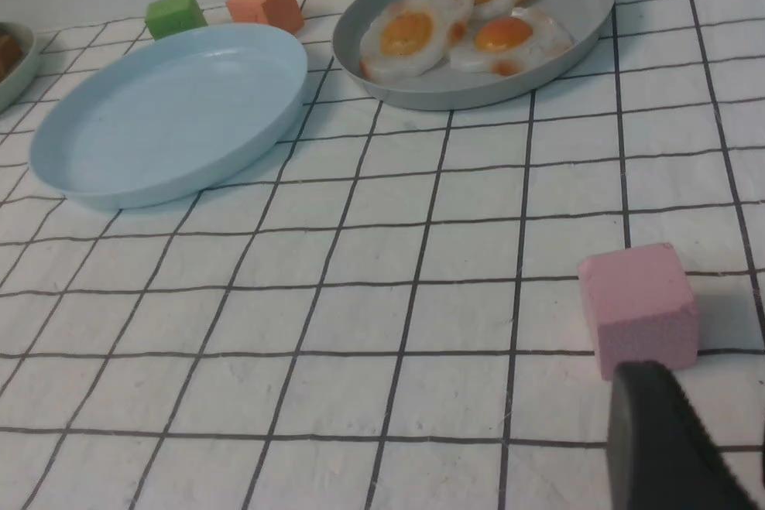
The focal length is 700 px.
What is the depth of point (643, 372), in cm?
10.4
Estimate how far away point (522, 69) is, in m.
0.422
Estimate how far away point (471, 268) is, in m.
0.324
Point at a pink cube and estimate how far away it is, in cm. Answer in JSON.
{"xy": [638, 308], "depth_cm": 24.4}
